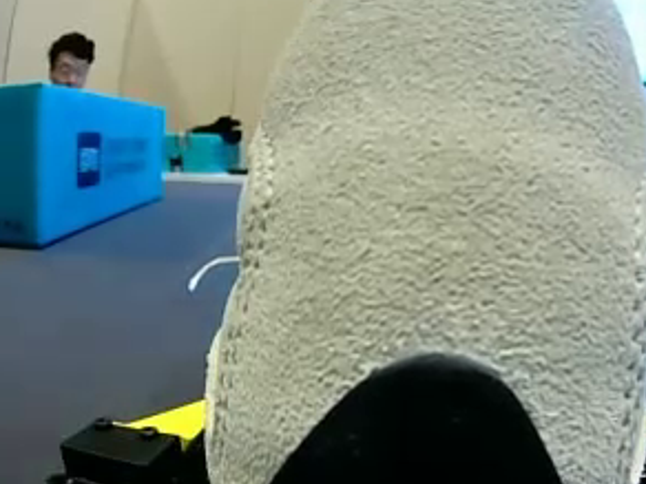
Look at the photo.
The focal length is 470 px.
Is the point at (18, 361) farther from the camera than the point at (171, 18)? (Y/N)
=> N
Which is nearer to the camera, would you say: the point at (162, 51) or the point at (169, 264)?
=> the point at (169, 264)
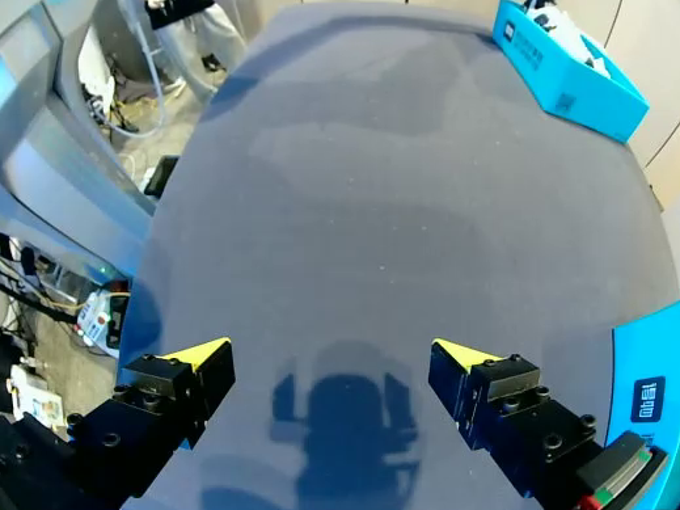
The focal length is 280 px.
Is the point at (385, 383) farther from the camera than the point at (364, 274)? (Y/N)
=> N
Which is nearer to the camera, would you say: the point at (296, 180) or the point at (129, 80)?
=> the point at (296, 180)
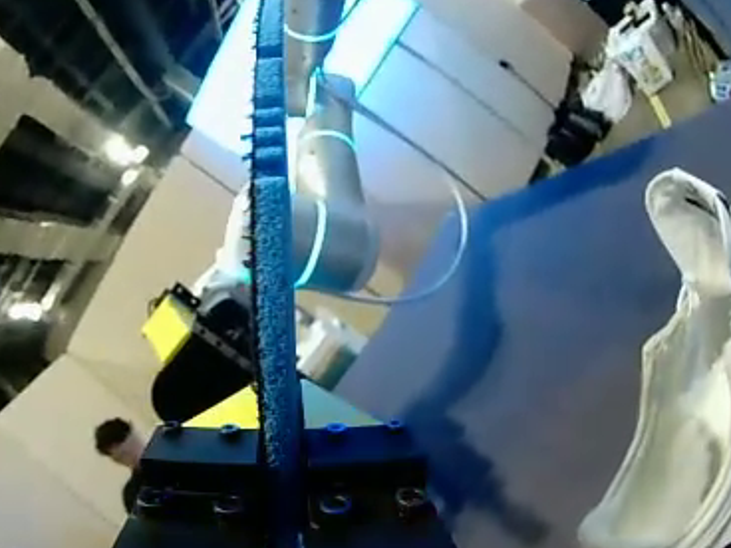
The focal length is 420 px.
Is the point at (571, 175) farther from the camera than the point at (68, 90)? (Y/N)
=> N
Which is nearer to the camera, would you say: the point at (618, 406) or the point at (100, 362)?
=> the point at (618, 406)
